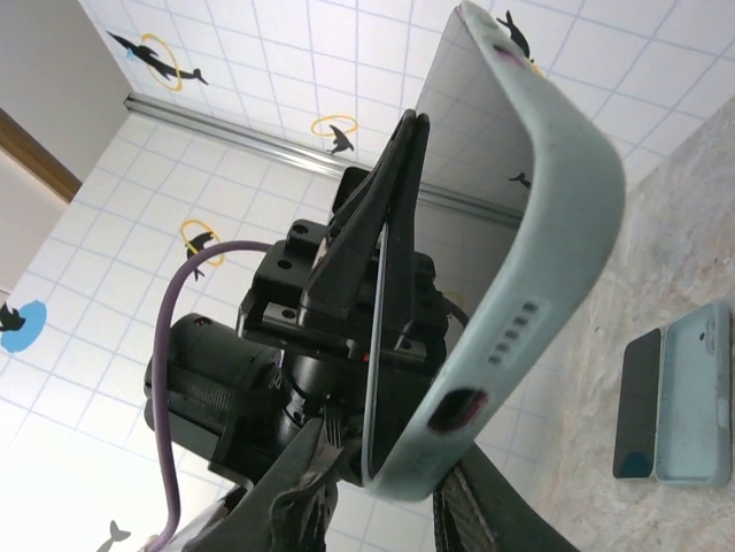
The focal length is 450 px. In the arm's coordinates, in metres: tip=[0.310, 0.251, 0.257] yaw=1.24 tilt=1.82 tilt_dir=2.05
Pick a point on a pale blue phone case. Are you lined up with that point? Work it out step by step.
Pale blue phone case: at (551, 230)
Where the gripper would land if lowered vertically: right of the picture
Offset right in the picture: about 0.028 m (as if seen from straight overhead; perspective puts the point's pixel left of the landing spot)
Offset up in the picture: about -0.056 m
Picture right, in the arm's axes = (cos(yaw), sin(yaw)) = (cos(1.24), sin(1.24)) = (0.325, 0.946)
Picture up, in the arm's axes = (-sin(yaw), cos(yaw)) = (-0.946, 0.325)
Move = offset right * picture right + offset up * picture up = 0.028 * (0.325, 0.946) + (-0.056) * (-0.946, 0.325) = (0.062, 0.008) m
Goal = tip + move = (0.310, 0.251) + (0.062, 0.008) = (0.372, 0.259) m
Length of the move = sqrt(0.062^2 + 0.008^2) = 0.063 m
Lined up (within 0.02 m)? 0.063 >= 0.02, so no
